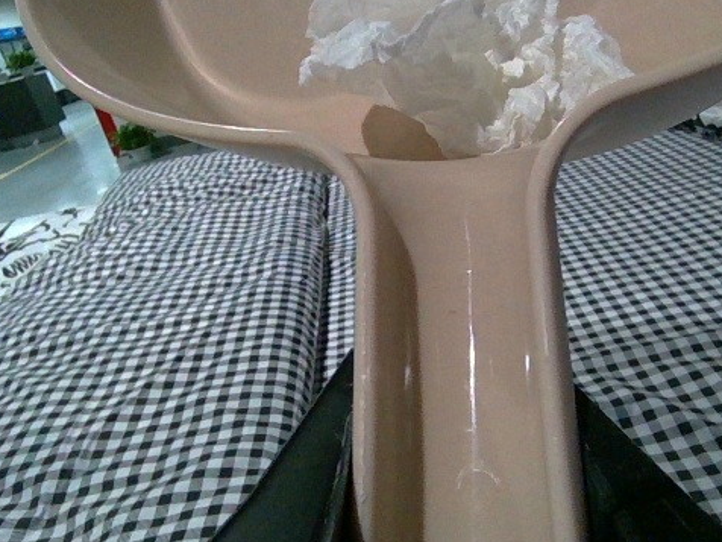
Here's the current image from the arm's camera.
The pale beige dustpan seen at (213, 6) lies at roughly 19.2 cm from the camera.
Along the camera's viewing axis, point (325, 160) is 9.3 cm out.
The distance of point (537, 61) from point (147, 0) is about 12.6 cm.
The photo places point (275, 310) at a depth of 72.8 cm.
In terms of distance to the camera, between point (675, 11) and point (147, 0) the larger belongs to point (147, 0).
